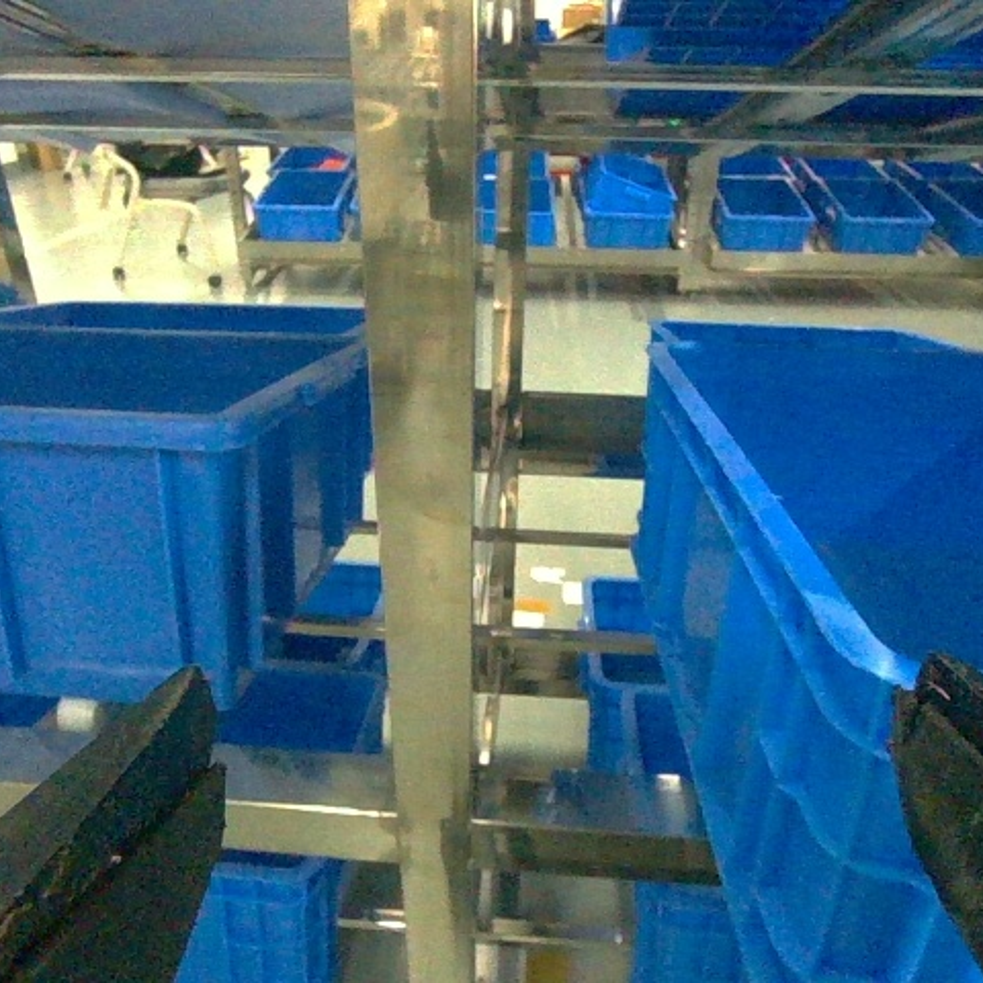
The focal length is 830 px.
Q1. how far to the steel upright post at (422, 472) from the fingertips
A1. It's 21.9 centimetres.

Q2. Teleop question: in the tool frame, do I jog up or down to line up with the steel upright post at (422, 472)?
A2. You'd move down.

